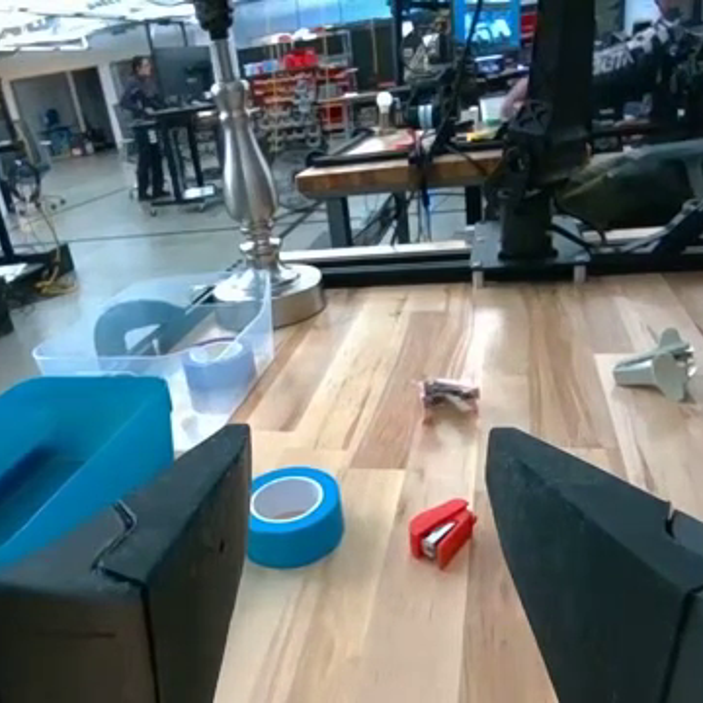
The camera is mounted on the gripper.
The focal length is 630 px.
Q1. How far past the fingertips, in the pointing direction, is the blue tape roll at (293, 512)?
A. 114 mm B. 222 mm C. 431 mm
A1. B

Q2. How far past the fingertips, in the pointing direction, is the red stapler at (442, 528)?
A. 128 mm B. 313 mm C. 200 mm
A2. C

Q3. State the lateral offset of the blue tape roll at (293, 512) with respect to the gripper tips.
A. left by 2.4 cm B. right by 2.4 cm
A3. A

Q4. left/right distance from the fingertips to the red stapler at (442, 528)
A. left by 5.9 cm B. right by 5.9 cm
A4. B

